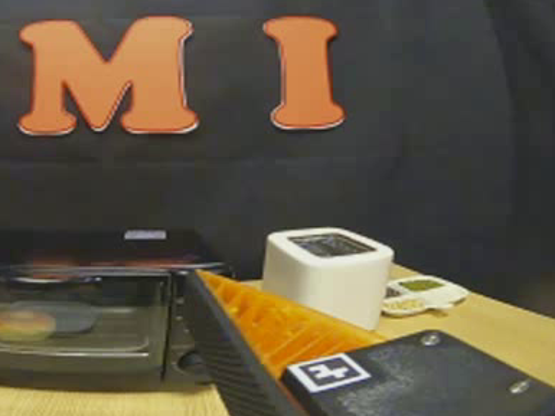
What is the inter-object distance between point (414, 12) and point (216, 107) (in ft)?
1.82

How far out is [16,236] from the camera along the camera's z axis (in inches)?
20.95

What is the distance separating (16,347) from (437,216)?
3.125ft

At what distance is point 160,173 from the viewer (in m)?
0.90

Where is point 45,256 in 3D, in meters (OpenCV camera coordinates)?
(-0.222, 0.062, 0.425)

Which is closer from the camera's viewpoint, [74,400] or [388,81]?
[74,400]

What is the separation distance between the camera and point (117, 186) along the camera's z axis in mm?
880

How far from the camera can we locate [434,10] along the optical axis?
1015mm

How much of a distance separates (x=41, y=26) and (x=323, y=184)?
69.4 centimetres

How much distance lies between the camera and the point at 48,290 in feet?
1.25

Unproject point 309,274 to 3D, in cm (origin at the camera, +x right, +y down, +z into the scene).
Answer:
(4.1, 8.8, 55.3)

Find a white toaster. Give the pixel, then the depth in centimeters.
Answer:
[327, 275], 54.3 centimeters

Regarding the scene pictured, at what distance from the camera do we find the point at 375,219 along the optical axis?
105.0 cm

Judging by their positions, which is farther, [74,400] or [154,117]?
[154,117]

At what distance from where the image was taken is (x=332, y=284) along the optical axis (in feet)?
1.78

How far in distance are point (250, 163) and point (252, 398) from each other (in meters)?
0.86

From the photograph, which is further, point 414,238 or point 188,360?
point 414,238

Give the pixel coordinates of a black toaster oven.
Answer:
(56, 308)

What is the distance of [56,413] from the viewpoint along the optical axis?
0.38m
